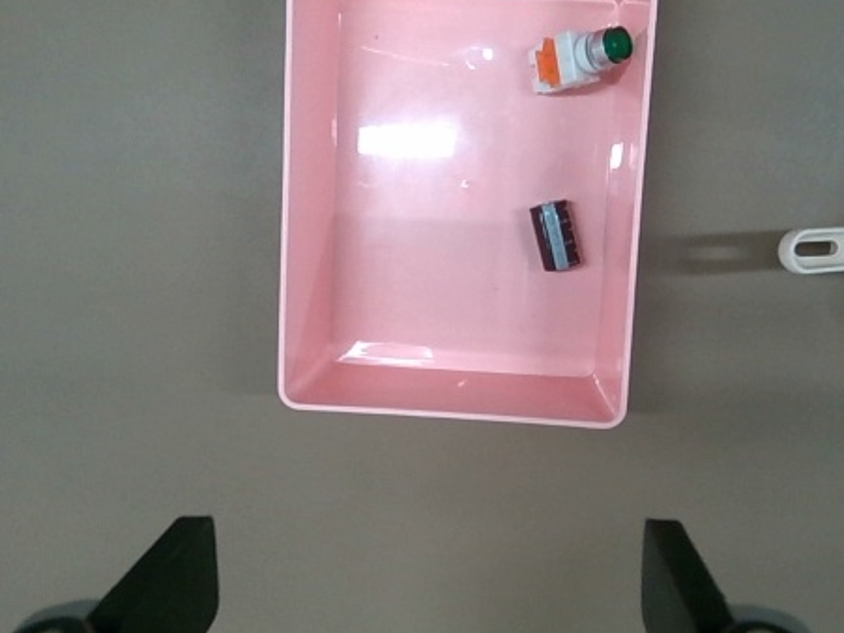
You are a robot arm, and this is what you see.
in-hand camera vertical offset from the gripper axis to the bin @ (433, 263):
0.044 meters up
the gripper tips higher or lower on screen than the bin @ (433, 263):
lower
